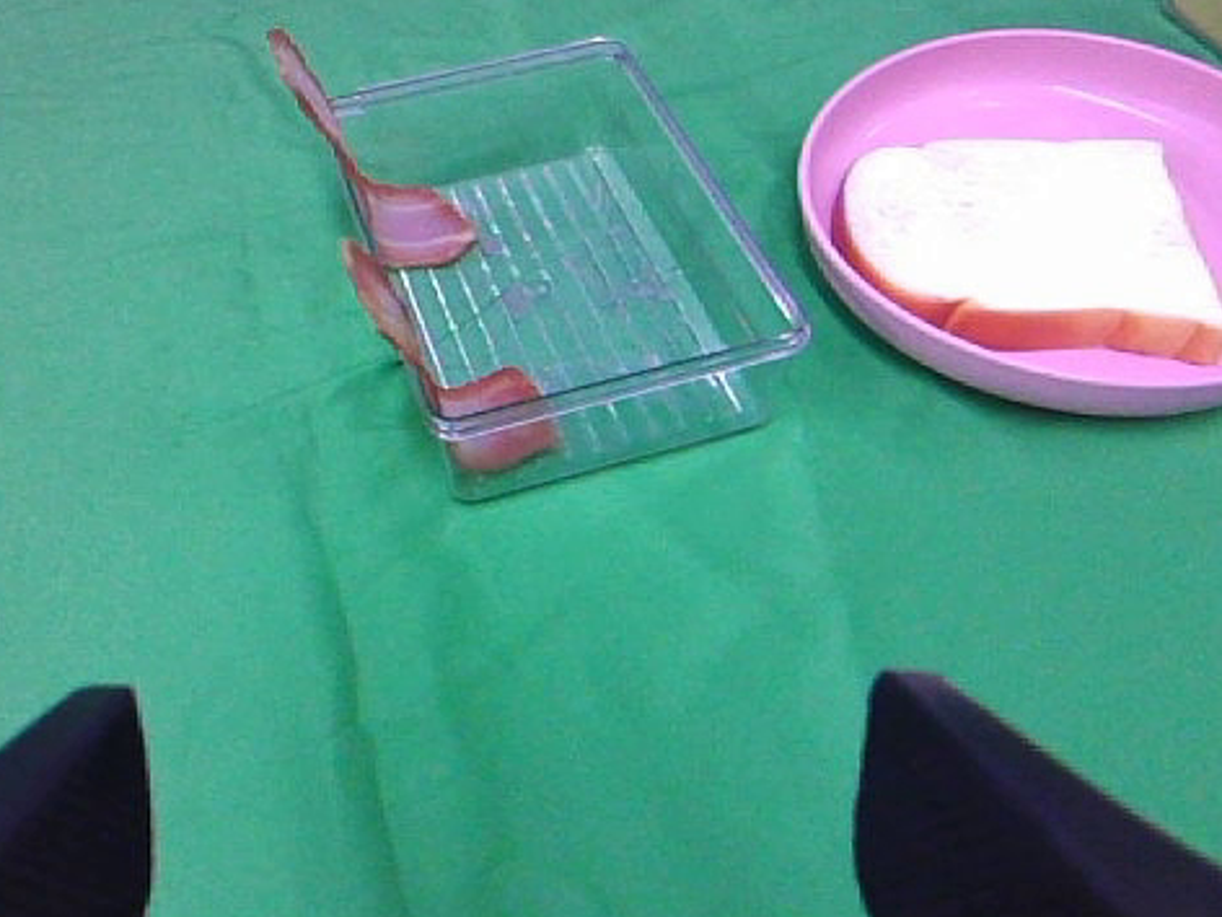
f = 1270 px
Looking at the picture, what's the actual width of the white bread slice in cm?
Looks like 12.7 cm.
